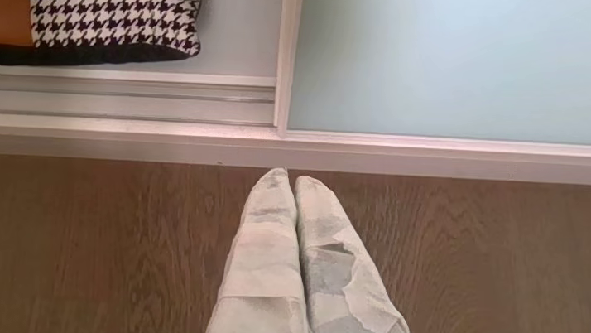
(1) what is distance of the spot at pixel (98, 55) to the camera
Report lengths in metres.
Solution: Depth: 0.716 metres.
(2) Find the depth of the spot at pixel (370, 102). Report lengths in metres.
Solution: About 0.690 metres.
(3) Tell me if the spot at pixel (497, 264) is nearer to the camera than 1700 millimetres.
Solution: yep
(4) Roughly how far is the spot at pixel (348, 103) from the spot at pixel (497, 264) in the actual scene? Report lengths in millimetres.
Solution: Just about 325 millimetres.
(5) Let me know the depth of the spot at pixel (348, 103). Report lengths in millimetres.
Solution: About 695 millimetres from the camera.
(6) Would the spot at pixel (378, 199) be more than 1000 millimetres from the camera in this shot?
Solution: nope
